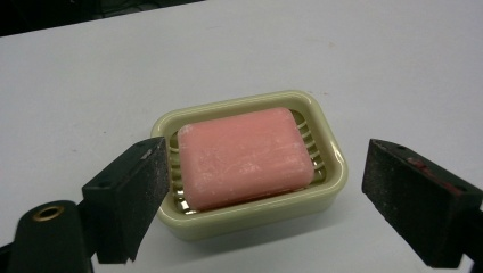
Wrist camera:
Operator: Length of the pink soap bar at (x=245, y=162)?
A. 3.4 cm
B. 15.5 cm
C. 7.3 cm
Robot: C
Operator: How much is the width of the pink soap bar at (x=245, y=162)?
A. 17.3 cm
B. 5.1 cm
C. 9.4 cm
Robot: B
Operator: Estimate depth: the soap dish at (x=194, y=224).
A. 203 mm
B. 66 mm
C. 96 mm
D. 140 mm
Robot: D
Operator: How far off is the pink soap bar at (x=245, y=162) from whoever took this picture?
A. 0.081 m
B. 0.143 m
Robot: B
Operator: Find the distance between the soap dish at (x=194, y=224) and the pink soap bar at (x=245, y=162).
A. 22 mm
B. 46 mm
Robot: B
